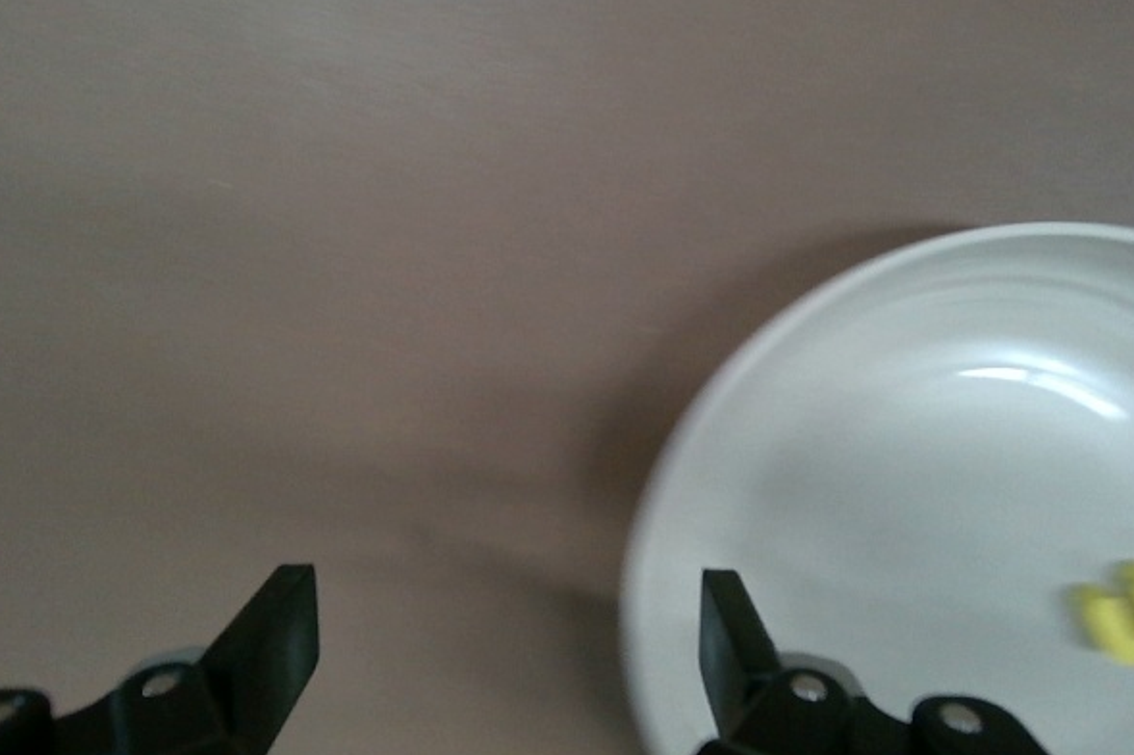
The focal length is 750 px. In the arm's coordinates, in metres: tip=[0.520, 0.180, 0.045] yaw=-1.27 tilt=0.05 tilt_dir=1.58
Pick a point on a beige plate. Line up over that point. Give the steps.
Beige plate: pixel (867, 434)
Spot straight below the gripper: (532, 512)
Offset right in the image ~ 0.092 m
Offset up in the image ~ 0.024 m
Image right, in the arm's axes = (cos(yaw), sin(yaw)) = (cos(-1.27), sin(-1.27)) = (0.296, -0.955)
Image up, in the arm's axes = (-sin(yaw), cos(yaw)) = (0.955, 0.296)
Move = offset right * image right + offset up * image up = 0.092 * (0.296, -0.955) + 0.024 * (0.955, 0.296) = (0.050, -0.081) m
Goal = tip + move = (0.520, 0.180) + (0.050, -0.081) = (0.570, 0.099) m
Length of the move = sqrt(0.050**2 + (-0.081)**2) = 0.095 m
Lined up before the move (within 0.02 m)? 0.095 >= 0.02, so no
